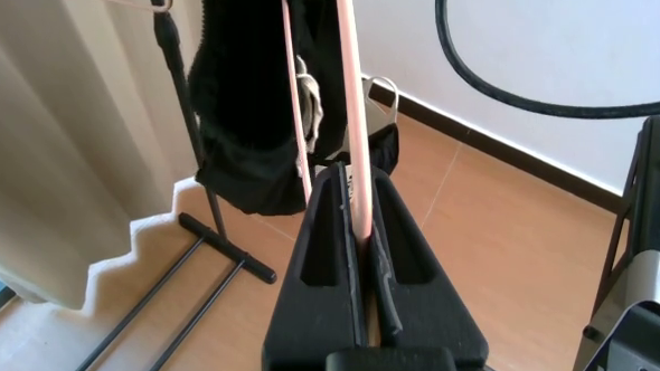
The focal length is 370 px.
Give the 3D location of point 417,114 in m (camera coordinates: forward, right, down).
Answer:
(1.598, 0.384, -0.311)

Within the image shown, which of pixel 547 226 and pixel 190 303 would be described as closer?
pixel 190 303

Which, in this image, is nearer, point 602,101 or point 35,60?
point 35,60

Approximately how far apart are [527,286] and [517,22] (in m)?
0.862

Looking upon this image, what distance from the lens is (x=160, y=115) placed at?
1082mm

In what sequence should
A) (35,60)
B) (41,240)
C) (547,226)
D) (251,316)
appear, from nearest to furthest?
(35,60) → (41,240) → (251,316) → (547,226)

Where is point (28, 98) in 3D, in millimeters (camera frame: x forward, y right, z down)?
(734, -619, -178)

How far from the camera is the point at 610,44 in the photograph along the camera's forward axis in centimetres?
108.6

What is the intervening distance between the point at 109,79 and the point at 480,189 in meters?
1.268

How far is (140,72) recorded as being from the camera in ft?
3.125

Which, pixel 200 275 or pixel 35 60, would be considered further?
pixel 200 275

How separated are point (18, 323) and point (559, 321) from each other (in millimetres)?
1625

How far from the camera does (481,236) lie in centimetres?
129.5

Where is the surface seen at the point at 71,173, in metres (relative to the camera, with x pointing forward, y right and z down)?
(0.861, -0.623, -0.028)

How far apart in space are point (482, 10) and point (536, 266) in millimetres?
886

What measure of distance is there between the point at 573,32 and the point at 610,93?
23.4cm

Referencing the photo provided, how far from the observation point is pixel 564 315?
1141 millimetres

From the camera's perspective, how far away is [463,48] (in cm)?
133.4

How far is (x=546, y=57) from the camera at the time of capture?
1.200 m

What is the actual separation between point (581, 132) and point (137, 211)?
1.540m

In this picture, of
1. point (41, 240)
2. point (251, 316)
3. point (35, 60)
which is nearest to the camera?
point (35, 60)

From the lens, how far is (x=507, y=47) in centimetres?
124.5

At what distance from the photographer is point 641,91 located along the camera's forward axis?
43.85 inches
